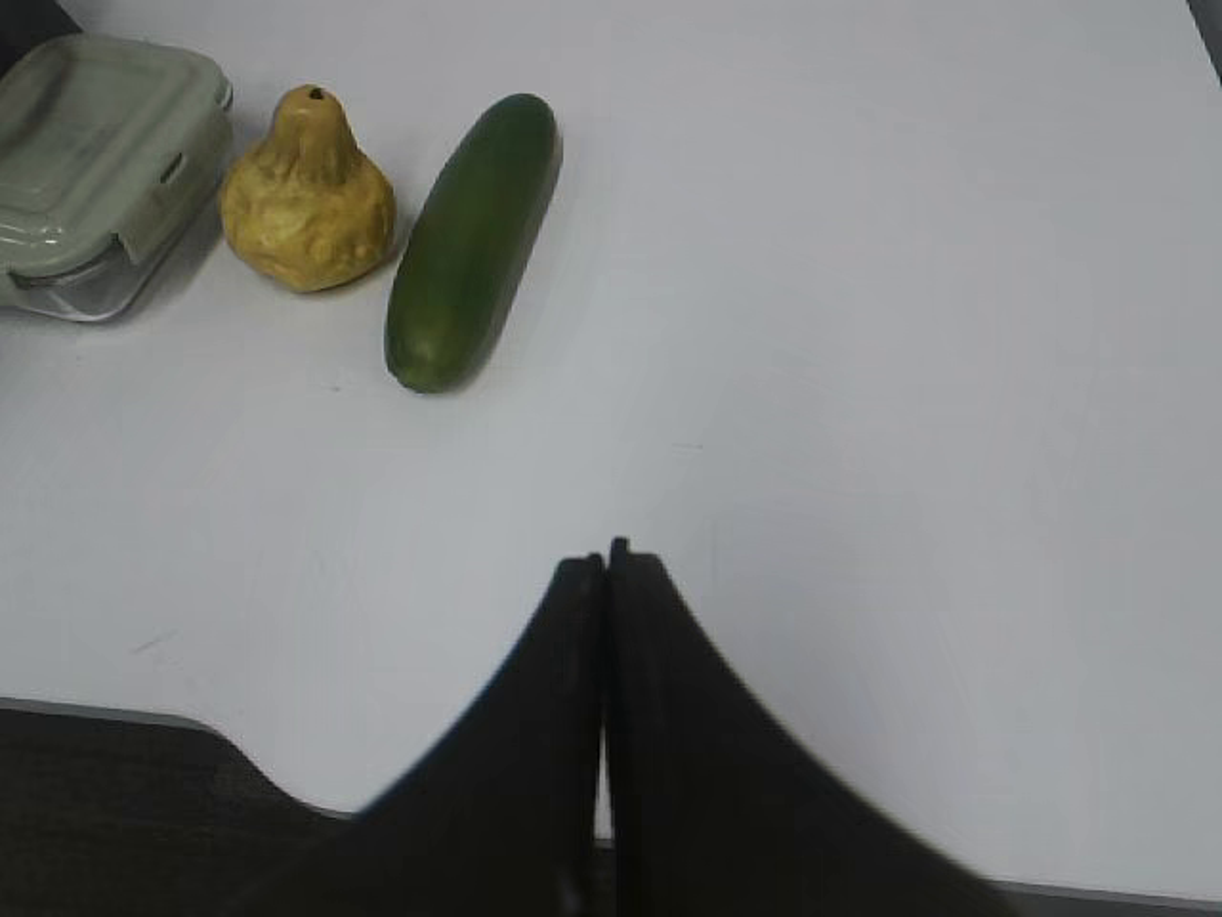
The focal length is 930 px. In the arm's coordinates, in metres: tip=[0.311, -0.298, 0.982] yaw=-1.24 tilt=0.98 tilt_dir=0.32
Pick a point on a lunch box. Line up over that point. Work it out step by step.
Lunch box: at (86, 163)
Where the gripper would land: (583, 858)
Error right in the image ~ -0.211 m
Error up in the image ~ 0.266 m
Image right, in the arm's axes = (cos(yaw), sin(yaw)) = (cos(-1.24), sin(-1.24)) = (0.325, -0.946)
Image up, in the arm's axes = (-sin(yaw), cos(yaw)) = (0.946, 0.325)
Move = error right * image right + error up * image up = -0.211 * (0.325, -0.946) + 0.266 * (0.946, 0.325) = (0.183, 0.286) m
New position = tip + move = (0.311, -0.298) + (0.183, 0.286) = (0.494, -0.012) m
Distance to move = sqrt(0.183**2 + 0.286**2) = 0.340 m
Lined up already (within 0.02 m)? 0.340 >= 0.02, so no
